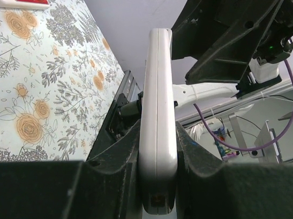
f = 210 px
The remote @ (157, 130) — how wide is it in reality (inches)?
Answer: roughly 0.6 inches
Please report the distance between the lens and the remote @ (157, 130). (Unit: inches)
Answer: roughly 3.7 inches
